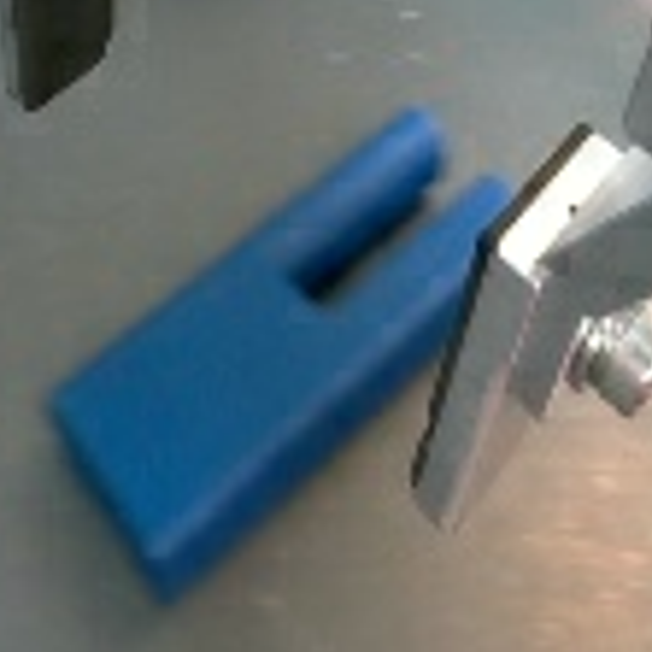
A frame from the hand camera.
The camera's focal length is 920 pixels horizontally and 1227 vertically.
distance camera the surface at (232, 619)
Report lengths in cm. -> The camera is 16.8 cm from the surface at (232, 619).
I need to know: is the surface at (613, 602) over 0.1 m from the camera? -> Yep
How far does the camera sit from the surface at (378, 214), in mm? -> Close to 209 mm.
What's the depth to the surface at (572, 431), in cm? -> About 19.7 cm from the camera.
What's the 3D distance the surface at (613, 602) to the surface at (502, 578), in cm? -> They're about 2.0 cm apart.
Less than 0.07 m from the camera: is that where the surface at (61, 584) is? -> Nope
